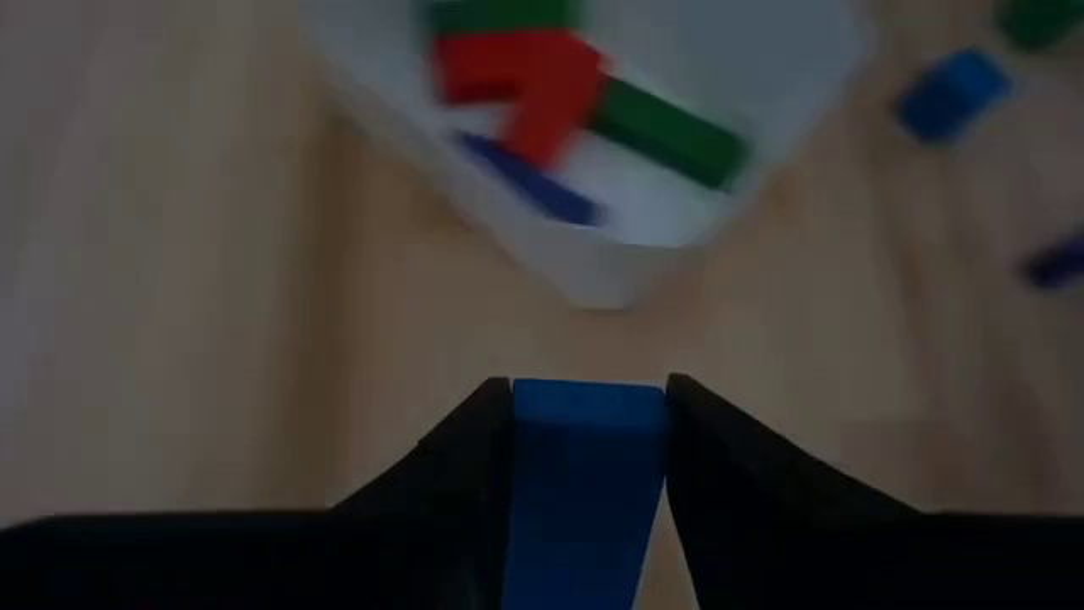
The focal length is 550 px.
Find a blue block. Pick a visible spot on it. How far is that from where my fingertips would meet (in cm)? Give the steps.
Where the fingertips would meet: pixel (596, 406), depth ≈ 11.0 cm
Blue block: pixel (966, 83), depth ≈ 26.5 cm
Forward = object depth - fingertip depth = 26.5 - 11.0 = 15.5 cm
Right of the fingertips ≈ 19.6 cm
Down from the fingertips ≈ -13.0 cm
Total distance = √(forward² + right² + down²) = √(15.5² + 19.6² + (-13.0)²) = 28.2 cm
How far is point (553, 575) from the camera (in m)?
0.099
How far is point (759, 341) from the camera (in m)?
0.240
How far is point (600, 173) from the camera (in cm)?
25.5
